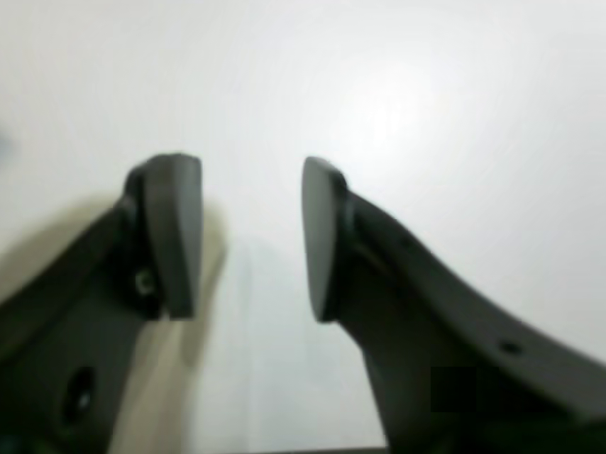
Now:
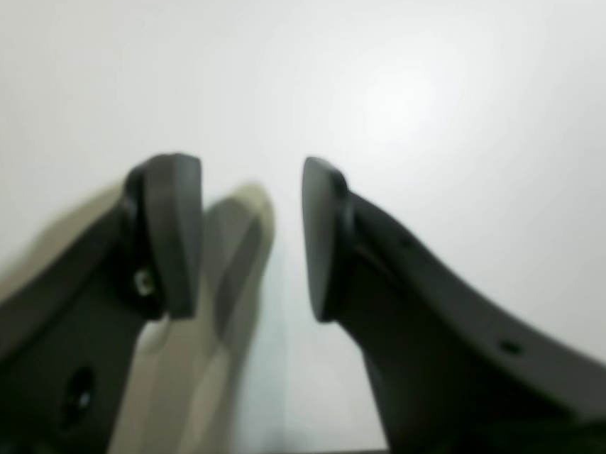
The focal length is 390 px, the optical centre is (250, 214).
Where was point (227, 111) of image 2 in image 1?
[215, 145]
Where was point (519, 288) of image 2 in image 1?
hidden
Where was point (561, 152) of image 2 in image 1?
[504, 184]
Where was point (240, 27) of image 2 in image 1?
[227, 74]
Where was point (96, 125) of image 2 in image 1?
[101, 156]
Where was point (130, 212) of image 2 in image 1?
on the gripper
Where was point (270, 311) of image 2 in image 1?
[250, 321]
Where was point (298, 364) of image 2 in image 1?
[274, 369]
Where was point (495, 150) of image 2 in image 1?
[447, 182]
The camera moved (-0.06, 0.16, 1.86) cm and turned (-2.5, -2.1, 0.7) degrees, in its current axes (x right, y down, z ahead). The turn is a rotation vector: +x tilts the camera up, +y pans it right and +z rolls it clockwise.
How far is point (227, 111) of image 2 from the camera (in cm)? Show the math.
In image 1: (215, 145)
Lens distortion: small
Corrected for the turn = (215, 145) rotated by (2.5, 2.1, -0.7) degrees = (228, 128)
Disparity in y = 128 - 111 = 17 px
Pixels from centre = 128 - 214 = -86 px
Depth = (focal length * move down - pixels from centre * move ahead) / disparity = (390 * 0.16 - (-86) * 1.86) / 17 = (62.4 - (-159.96)) / 17 = 222.36 / 17 = 13.1 cm
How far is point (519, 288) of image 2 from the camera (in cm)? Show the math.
In image 1: hidden, so can't triangulate
Depth by eye: about 14.6 cm
